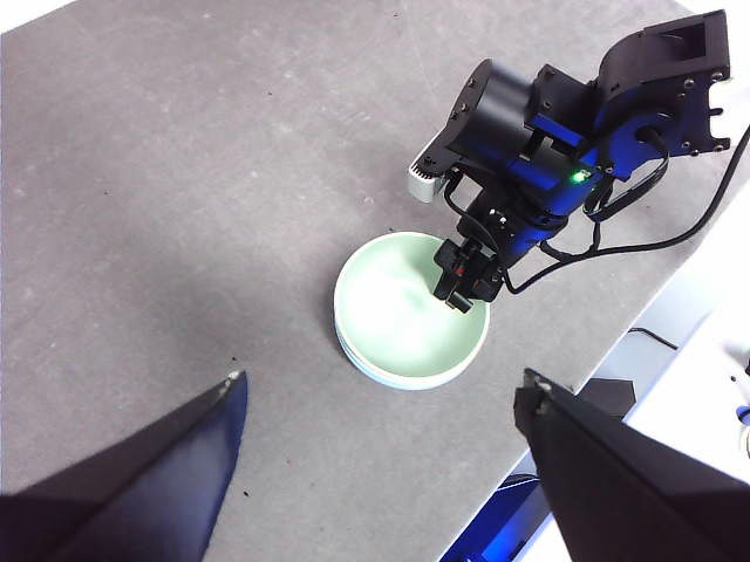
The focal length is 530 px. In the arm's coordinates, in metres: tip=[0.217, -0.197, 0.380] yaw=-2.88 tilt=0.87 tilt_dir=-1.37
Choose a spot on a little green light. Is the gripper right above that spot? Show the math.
Little green light: at (579, 176)
Where the gripper would land: (355, 527)
Gap right in the image: about 0.136 m
Gap up in the image: about 0.186 m
Image right, in the arm's axes = (cos(yaw), sin(yaw)) = (cos(-2.88), sin(-2.88)) = (-0.966, -0.259)
Image up, in the arm's axes = (-sin(yaw), cos(yaw)) = (0.259, -0.966)
Move = gap right * image right + gap up * image up = 0.136 * (-0.966, -0.259) + 0.186 * (0.259, -0.966) = (-0.083, -0.215) m
Target = tip + move = (0.217, -0.197) + (-0.083, -0.215) = (0.134, -0.412) m
Distance to move = sqrt((-0.083)^2 + (-0.215)^2) = 0.230 m
Lined up (within 0.02 m)? 0.230 >= 0.02, so no
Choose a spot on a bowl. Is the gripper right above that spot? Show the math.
Bowl: at (400, 334)
Where the gripper would land: (355, 527)
Gap right in the image: about 0.039 m
Gap up in the image: about 0.166 m
Image right, in the arm's axes = (cos(yaw), sin(yaw)) = (cos(-2.88), sin(-2.88)) = (-0.966, -0.259)
Image up, in the arm's axes = (-sin(yaw), cos(yaw)) = (0.259, -0.966)
Move = gap right * image right + gap up * image up = 0.039 * (-0.966, -0.259) + 0.166 * (0.259, -0.966) = (0.005, -0.170) m
Target = tip + move = (0.217, -0.197) + (0.005, -0.170) = (0.222, -0.367) m
Distance to move = sqrt(0.005^2 + (-0.170)^2) = 0.170 m
Lined up (within 0.02 m)? 0.170 >= 0.02, so no
